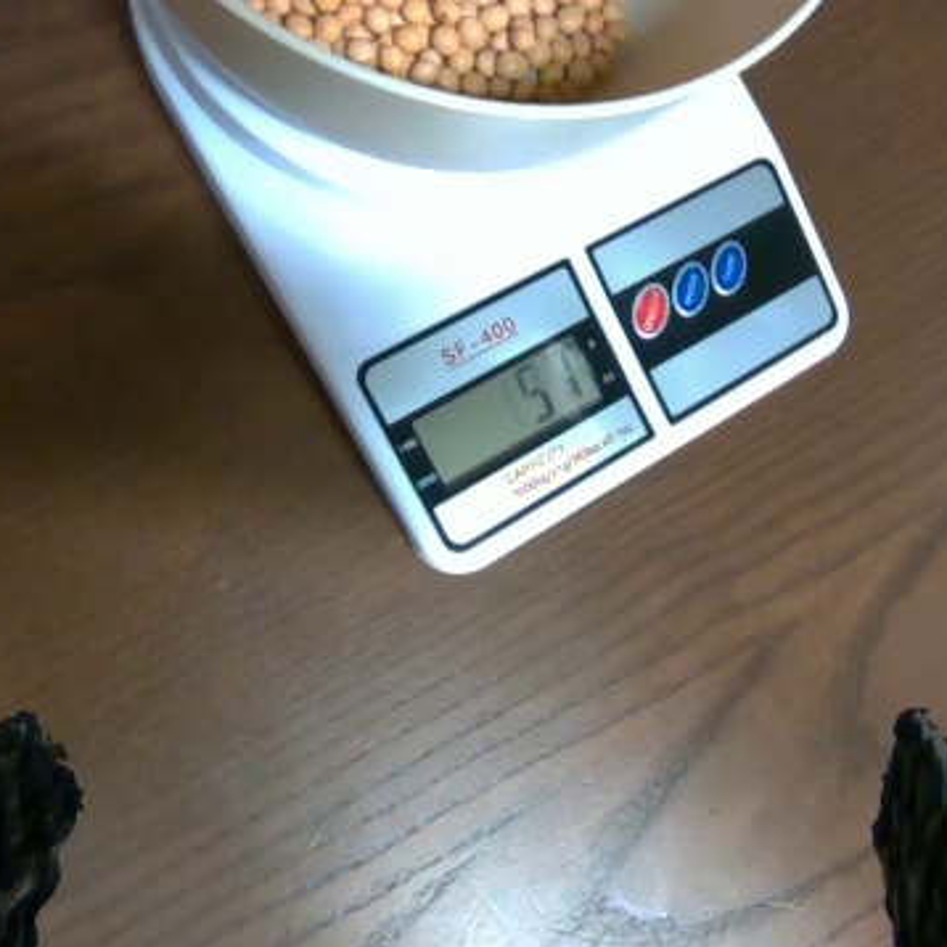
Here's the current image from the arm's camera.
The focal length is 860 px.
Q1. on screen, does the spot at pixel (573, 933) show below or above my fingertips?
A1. Below

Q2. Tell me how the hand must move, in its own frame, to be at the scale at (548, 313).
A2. Right by 0.7 inches / up by 0.4 inches / forward by 6.2 inches

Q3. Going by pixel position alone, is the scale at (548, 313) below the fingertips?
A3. No

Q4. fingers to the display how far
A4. 5.8 inches

